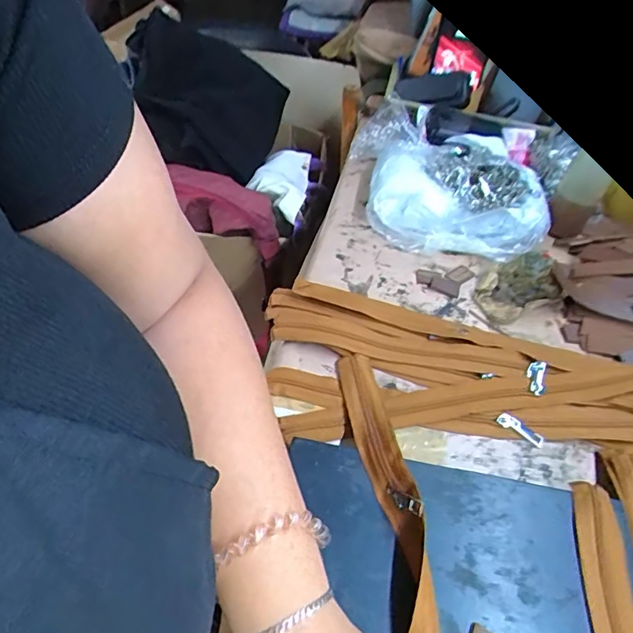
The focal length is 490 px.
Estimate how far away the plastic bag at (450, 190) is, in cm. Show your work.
Edge pixels: (352, 143), (544, 239)
Real size ~ 25.8 cm
Size in the image = sqrt((544 - 352)**2 + (239 - 143)**2) = 215 px
Depth = focal length * real size / size in the image = 490 * 25.8 / 215 = 58.8 cm
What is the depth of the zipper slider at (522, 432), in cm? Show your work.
Edge pixels: (498, 416), (544, 443)
Real size ~ 4.5 cm
Size in the image = sqrt((544 - 498)**2 + (443 - 416)**2) = 53 px
Depth = focal length * real size / size in the image = 490 * 4.5 / 53 = 41.6 cm
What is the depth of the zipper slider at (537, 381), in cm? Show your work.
Edge pixels: (538, 361), (534, 396)
Real size ~ 3.2 cm
Size in the image = sqrt((538 - 534)**2 + (396 - 361)**2) = 35 px
Depth = focal length * real size / size in the image = 490 * 3.2 / 35 = 44.8 cm
